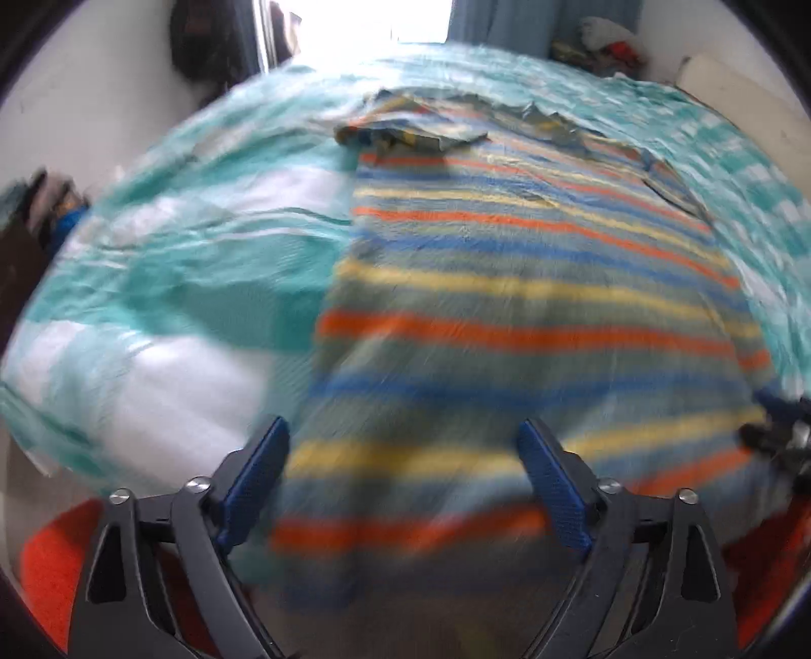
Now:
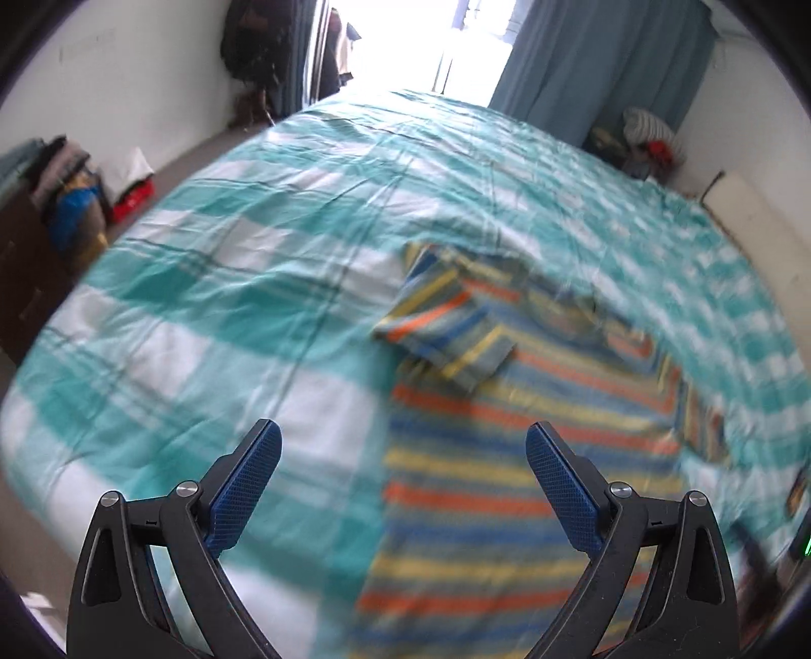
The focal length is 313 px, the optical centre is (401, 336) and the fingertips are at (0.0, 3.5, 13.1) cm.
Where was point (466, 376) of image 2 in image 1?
[434, 142]
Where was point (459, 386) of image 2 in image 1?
[427, 144]
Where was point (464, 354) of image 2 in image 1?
[428, 130]
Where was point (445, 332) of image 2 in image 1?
[406, 118]
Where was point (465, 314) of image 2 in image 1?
[427, 116]
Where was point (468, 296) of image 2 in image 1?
[428, 110]
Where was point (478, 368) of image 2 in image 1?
[447, 138]
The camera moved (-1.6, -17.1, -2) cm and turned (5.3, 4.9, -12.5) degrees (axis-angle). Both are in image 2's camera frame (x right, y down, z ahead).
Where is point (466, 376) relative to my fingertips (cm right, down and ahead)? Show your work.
Match in image 1: (434, 142)
Lens distortion: too large to triangulate
Depth by eye ≈ 26.6 cm
Right of the camera = (x − centre x) × depth / focal length = (466 − 401) × 26.6 / 313 = 5.5 cm
Down from the camera = (y − centre y) × depth / focal length = (376 − 336) × 26.6 / 313 = 3.4 cm
From the fingertips = (right, down, depth) − fingertips = (5.5, 3.4, 26.6) − (0.0, 3.5, 13.1) = (5.5, -0.1, 13.5) cm
If I closed now, would that point be between the fingertips? no
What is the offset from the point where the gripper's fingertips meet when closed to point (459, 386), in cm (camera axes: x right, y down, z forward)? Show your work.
Match in image 1: (427, 144)
Lens distortion: too large to triangulate
Depth by eye ≈ 26.4 cm
Right of the camera ≈ 5.0 cm
Down from the camera ≈ 4.4 cm
From the fingertips = (right, down, depth) − fingertips = (5.0, 4.4, 26.4) − (0.0, 3.5, 13.1) = (5.0, 0.9, 13.3) cm
If I closed now, would that point be between the fingertips? no
